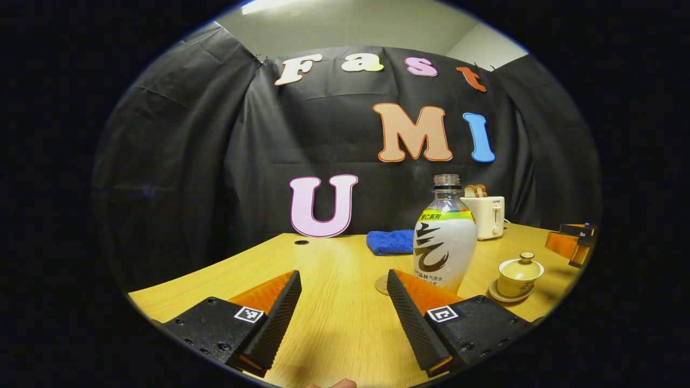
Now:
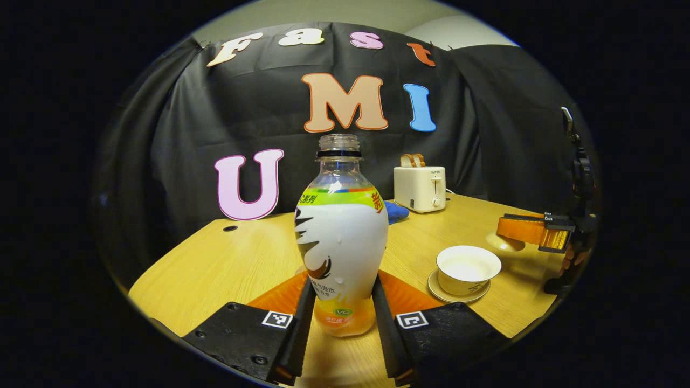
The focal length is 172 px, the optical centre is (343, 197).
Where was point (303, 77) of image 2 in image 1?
[374, 107]
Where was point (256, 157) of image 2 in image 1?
[332, 181]
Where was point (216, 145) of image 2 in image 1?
[292, 164]
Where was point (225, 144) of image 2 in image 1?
[301, 164]
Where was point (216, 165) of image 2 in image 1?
[292, 183]
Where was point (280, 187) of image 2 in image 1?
[353, 211]
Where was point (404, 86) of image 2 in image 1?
[464, 116]
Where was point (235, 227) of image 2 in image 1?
[306, 242]
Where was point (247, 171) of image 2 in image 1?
[321, 192]
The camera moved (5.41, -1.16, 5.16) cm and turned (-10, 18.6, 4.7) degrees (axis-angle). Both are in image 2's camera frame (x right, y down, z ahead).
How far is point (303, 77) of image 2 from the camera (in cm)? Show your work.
Same point in image 1: (374, 107)
Lens distortion: too large to triangulate
Depth ≈ 54.6 cm
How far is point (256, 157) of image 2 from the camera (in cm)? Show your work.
Same point in image 1: (332, 181)
Lens distortion: too large to triangulate
Depth ≈ 59.1 cm
